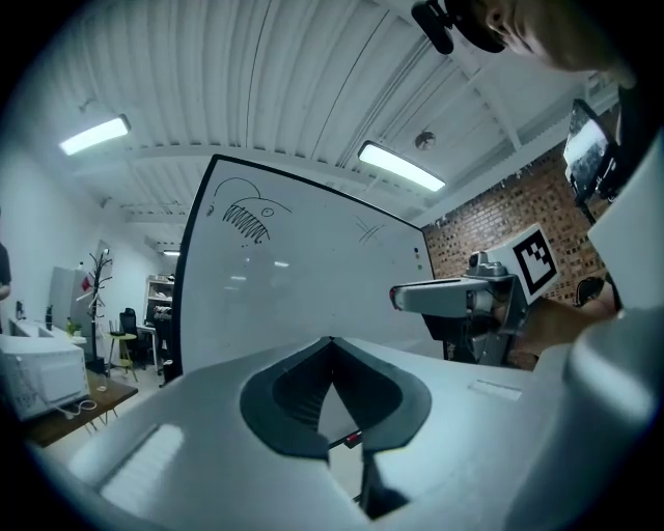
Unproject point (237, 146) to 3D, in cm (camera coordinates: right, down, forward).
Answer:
(-106.7, -129.6, 133.7)

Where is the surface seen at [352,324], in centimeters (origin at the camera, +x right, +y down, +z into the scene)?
(5.9, 19.3, 47.7)

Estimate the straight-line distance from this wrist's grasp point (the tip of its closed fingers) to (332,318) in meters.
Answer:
0.353

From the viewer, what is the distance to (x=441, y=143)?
4.560 feet

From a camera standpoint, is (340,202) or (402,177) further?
(402,177)

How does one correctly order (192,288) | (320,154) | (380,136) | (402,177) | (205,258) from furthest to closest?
(402,177), (320,154), (380,136), (205,258), (192,288)

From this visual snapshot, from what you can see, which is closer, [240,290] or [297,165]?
[240,290]

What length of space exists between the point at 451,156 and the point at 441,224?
106.7 centimetres

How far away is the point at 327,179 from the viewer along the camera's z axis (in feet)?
5.959

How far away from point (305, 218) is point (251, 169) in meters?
0.241

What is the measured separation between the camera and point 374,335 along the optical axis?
1.676 feet

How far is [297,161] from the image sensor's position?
5.268ft

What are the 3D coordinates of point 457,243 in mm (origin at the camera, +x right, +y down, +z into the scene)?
(1844, -303, 1983)

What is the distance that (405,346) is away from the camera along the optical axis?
586mm

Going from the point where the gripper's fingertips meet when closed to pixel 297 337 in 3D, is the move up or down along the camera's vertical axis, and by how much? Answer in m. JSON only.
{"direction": "down", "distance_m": 0.137}

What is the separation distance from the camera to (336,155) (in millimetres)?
1640

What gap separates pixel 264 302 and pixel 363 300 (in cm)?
32.5

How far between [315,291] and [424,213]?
9.452ft

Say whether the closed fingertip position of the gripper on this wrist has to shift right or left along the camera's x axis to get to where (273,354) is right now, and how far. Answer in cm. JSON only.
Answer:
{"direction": "left", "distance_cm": 4.2}

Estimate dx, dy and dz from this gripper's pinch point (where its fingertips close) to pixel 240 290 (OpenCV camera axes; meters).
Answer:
(-0.227, 0.011, 0.224)

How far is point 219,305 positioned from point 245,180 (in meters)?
0.360

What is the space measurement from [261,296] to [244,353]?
0.140 m

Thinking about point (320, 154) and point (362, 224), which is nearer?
point (362, 224)

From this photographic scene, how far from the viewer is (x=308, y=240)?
476 millimetres

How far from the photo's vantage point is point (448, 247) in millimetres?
2112

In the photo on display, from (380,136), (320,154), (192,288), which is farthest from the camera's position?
(320,154)

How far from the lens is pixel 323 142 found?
4.806 feet
